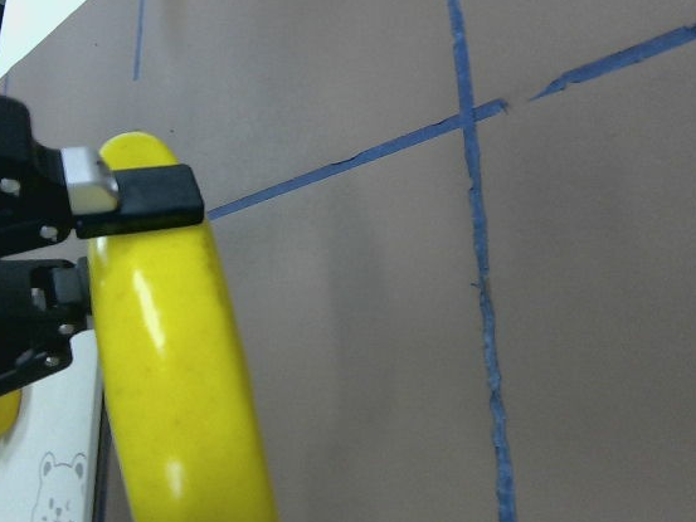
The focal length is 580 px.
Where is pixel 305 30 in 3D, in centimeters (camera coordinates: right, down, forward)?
(-3.6, -19.6, 49.2)

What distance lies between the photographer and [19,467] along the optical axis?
2.136ft

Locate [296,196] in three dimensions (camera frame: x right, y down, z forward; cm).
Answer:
(-4.1, -5.1, 45.9)

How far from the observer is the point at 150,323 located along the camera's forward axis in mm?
190

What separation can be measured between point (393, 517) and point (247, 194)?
0.921 ft

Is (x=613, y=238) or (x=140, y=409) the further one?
(x=613, y=238)

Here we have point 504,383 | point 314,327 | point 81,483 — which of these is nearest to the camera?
point 504,383

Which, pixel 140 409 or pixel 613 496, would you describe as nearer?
pixel 140 409

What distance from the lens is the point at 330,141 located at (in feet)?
1.47

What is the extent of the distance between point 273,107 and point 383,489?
317 mm

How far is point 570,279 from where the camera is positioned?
0.32m

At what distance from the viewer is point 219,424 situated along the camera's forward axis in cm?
18.4

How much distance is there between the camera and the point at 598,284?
1.006ft

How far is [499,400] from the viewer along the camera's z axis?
327mm

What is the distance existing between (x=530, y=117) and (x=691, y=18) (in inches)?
3.61

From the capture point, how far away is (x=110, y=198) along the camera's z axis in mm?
193

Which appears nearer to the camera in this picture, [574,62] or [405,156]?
[574,62]

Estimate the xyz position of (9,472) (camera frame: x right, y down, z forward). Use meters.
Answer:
(-0.392, 0.245, 0.663)

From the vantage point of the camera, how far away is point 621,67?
1.053 ft

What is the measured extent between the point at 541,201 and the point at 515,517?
0.17 meters

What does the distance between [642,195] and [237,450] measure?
0.784 feet

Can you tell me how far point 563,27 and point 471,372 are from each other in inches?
8.31

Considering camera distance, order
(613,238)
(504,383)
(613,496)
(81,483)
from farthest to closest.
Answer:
(81,483) > (504,383) > (613,238) > (613,496)
